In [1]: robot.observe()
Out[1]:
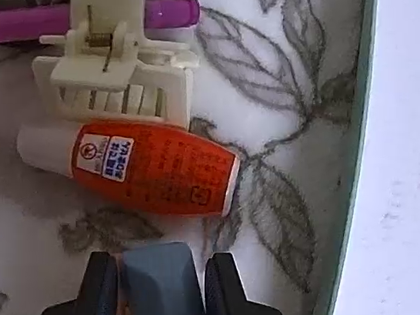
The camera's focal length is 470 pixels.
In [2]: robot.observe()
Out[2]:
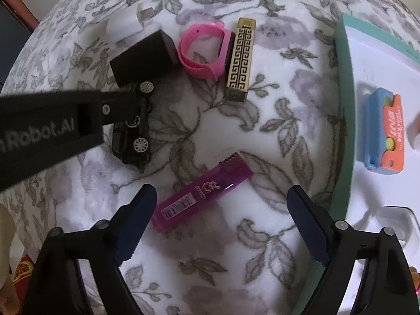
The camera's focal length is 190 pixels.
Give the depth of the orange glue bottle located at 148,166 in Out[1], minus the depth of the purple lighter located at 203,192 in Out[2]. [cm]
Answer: 2.7
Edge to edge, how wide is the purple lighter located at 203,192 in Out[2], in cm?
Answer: 1.9
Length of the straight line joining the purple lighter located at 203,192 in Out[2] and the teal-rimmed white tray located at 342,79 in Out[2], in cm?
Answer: 14.3
